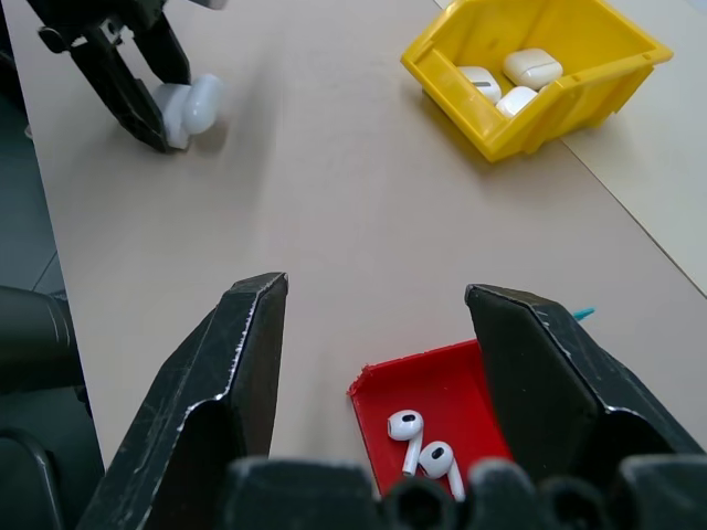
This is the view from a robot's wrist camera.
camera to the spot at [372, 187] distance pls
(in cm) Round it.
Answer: Depth: 30 cm.
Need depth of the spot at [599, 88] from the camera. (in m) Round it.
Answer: It's roughly 0.31 m from the lens.
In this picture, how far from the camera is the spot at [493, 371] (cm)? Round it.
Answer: 9 cm or so.
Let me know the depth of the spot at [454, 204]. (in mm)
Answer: It's roughly 305 mm from the lens.
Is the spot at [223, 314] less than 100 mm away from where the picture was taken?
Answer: yes
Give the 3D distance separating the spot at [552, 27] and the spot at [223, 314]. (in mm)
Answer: Looks like 413 mm.
